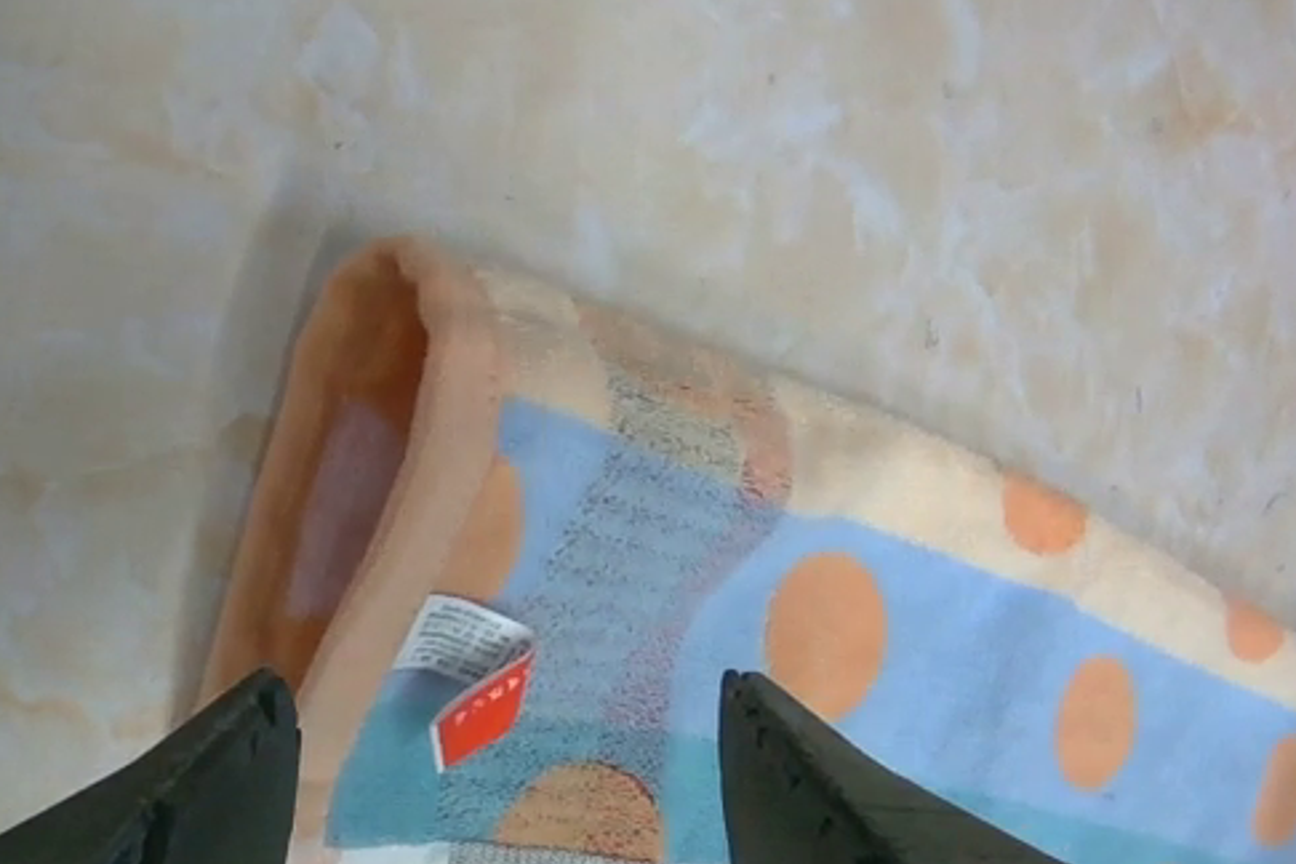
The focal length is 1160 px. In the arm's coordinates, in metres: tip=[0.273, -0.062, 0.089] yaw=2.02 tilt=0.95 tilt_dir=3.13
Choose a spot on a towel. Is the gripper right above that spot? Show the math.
Towel: at (577, 518)
Spot straight below the gripper: (335, 651)
Offset right in the image ≈ 0.046 m
Offset up in the image ≈ 0.022 m
Image right, in the arm's axes = (cos(yaw), sin(yaw)) = (cos(2.02), sin(2.02)) = (-0.434, 0.901)
Image up, in the arm's axes = (-sin(yaw), cos(yaw)) = (-0.901, -0.434)
Move = offset right × image right + offset up × image up = 0.046 × (-0.434, 0.901) + 0.022 × (-0.901, -0.434) = (-0.040, 0.032) m
Target = tip + move = (0.273, -0.062) + (-0.040, 0.032) = (0.233, -0.030) m
Length of the move = √((-0.040)² + 0.032²) = 0.051 m
Lined up (within 0.02 m)? 0.051 ≥ 0.02, so no
